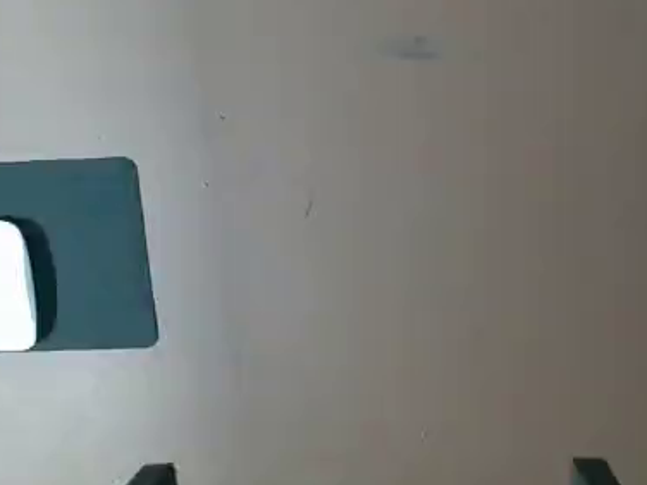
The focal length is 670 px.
**Question:** From this vantage point, how far off is pixel <305, 396>?
1) 59 centimeters
2) 35 centimeters
**Answer:** 1

**Question:** distance from camera to pixel <238, 9>?
1) 26 centimeters
2) 53 centimeters
3) 37 centimeters
4) 18 centimeters
**Answer:** 2

**Question:** How far into the scene is pixel <393, 157>, counting from the camera?
1) 244 centimeters
2) 53 centimeters
3) 523 centimeters
4) 114 centimeters
**Answer:** 2

